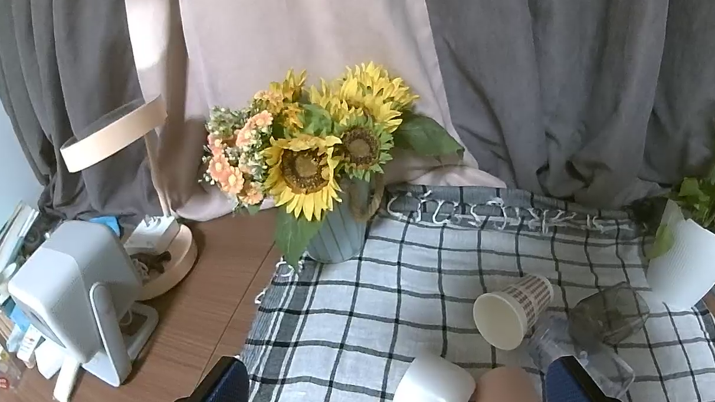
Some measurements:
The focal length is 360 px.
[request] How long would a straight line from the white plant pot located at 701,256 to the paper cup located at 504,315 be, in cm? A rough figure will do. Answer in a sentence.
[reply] I get 30 cm.
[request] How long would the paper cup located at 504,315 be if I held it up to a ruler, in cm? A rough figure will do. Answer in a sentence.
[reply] I'd guess 10 cm.
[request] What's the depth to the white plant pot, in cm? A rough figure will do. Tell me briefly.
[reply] About 36 cm.
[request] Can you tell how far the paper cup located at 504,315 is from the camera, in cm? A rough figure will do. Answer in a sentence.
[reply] The paper cup located at 504,315 sits about 40 cm away.
